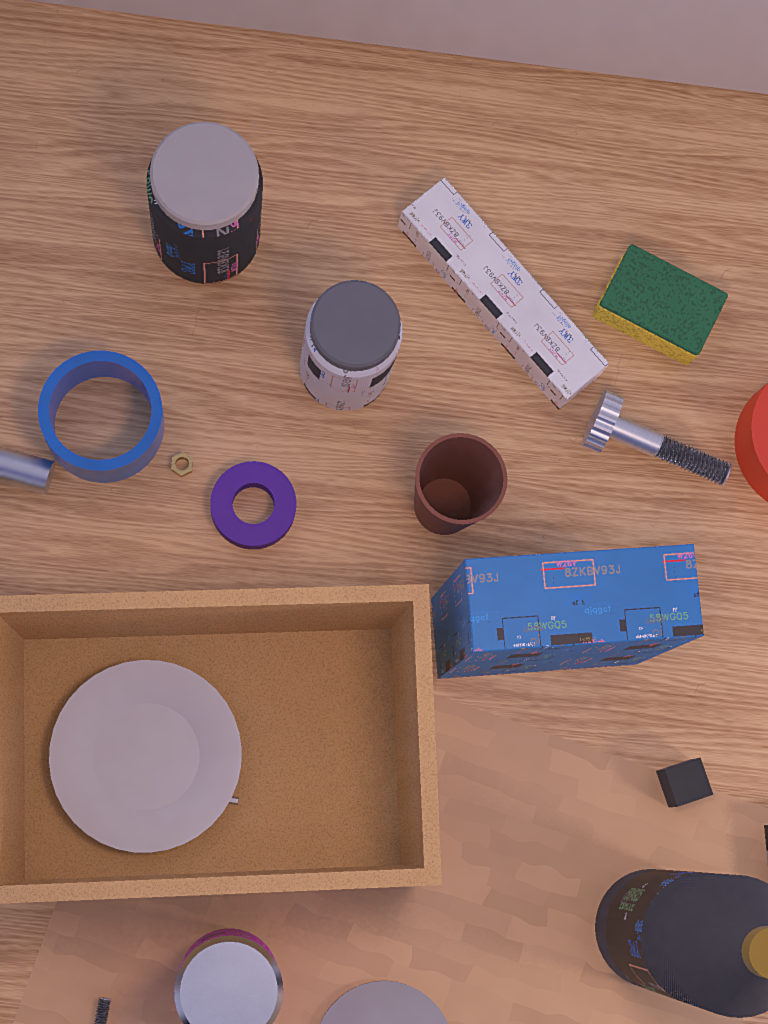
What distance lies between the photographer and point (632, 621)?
1206 mm

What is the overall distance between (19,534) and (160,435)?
131 millimetres

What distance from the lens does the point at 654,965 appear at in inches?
46.88

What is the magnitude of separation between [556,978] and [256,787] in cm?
26.6

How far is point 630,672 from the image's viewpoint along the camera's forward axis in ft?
4.62

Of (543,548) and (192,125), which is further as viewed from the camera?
(543,548)

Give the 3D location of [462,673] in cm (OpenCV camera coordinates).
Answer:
(5.9, 12.1, 135.9)

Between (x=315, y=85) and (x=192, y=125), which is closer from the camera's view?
(x=192, y=125)

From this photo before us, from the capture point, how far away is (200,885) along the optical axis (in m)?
1.19

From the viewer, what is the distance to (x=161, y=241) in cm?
137.4

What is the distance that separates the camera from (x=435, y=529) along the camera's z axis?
4.544 ft

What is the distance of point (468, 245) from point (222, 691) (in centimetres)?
39.4

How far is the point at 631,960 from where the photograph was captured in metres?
1.26

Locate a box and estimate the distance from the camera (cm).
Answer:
[565,610], 120.4 cm

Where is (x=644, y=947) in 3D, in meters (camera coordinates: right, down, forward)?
(0.173, 0.289, 1.210)

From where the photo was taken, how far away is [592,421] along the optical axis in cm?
141.6

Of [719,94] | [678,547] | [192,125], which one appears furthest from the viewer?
[719,94]

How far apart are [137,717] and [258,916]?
17.3 cm
